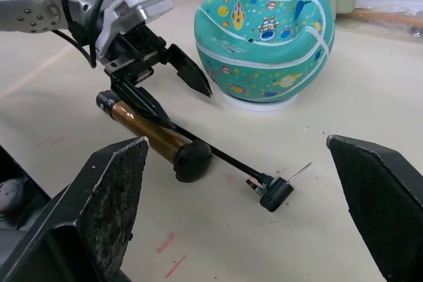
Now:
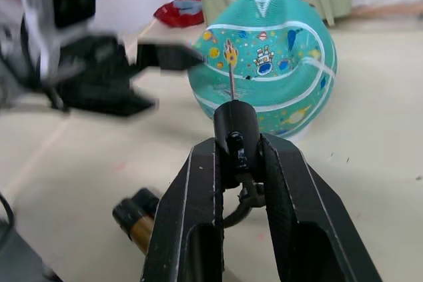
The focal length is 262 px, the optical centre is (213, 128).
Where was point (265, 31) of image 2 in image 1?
[274, 1]
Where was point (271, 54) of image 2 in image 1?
[276, 23]
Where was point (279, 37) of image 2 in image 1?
[287, 8]
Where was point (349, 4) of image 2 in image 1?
[353, 2]
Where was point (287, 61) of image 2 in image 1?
[289, 30]
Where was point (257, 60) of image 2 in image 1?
[261, 26]
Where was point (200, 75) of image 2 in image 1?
[206, 27]
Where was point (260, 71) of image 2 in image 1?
[262, 36]
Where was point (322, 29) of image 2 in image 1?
[328, 6]
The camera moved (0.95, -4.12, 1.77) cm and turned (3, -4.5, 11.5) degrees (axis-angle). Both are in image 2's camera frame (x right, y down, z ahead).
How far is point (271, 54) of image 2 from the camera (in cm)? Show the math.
Same point in image 1: (276, 23)
Lens distortion: small
Without the rotation = (276, 23) rotated by (-3, 4.5, -11.5) degrees = (276, 24)
Parallax in y = 24 − 54 = -30 px
Pixels from centre = 24 − 128 = -104 px
Depth = (focal length × move down − pixels from centre × move ahead) / parallax = (262 × (-4.12) − (-104) × 1.77) / (-30) = (-1079.44 − (-184.08)) / (-30) = -895.36 / (-30) = 29.8 cm
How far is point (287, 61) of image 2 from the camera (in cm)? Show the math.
Same point in image 1: (289, 30)
Lens distortion: small
Without the rotation = (289, 30) rotated by (-3, 4.5, -11.5) degrees = (290, 28)
Parallax in y = 28 − 61 = -33 px
Pixels from centre = 28 − 128 = -100 px
Depth = (focal length × move down − pixels from centre × move ahead) / parallax = (262 × (-4.12) − (-100) × 1.77) / (-33) = (-1079.44 − (-177)) / (-33) = -902.44 / (-33) = 27.3 cm
